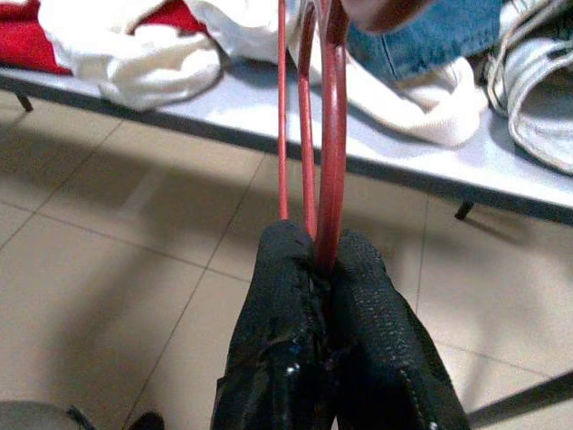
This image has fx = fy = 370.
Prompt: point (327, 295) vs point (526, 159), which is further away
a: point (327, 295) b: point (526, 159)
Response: b: point (526, 159)

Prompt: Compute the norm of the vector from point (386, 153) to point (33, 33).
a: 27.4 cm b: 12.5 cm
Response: a: 27.4 cm

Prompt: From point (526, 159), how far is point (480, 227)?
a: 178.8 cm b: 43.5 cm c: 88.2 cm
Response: c: 88.2 cm

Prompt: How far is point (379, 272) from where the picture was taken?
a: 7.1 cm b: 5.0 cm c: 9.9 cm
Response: a: 7.1 cm

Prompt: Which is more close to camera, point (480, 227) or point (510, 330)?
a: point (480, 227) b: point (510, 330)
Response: b: point (510, 330)

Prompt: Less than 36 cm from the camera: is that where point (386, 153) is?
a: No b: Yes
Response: b: Yes

